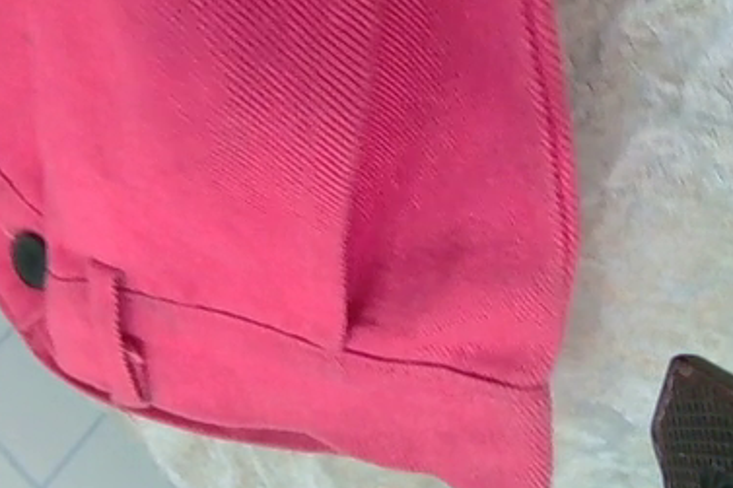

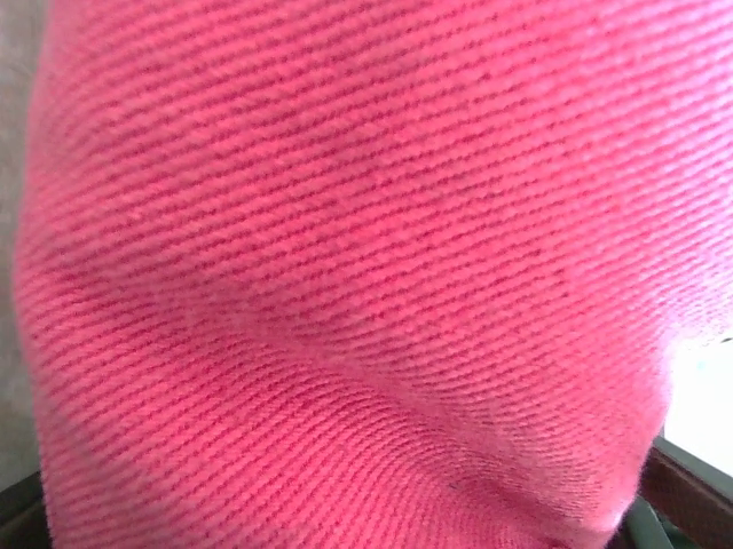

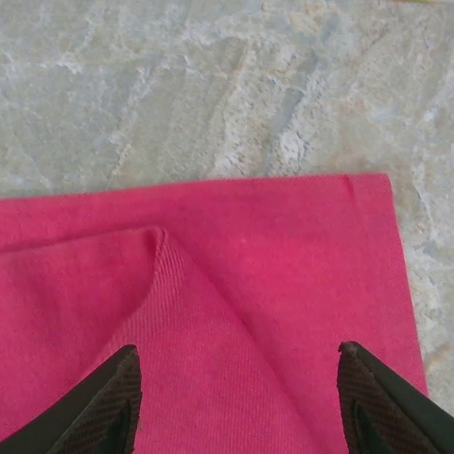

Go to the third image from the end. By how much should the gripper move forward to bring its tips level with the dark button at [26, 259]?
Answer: Approx. 14.2cm
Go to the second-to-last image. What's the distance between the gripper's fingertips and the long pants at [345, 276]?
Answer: Approx. 5.4cm
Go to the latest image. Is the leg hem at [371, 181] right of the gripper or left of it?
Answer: Right
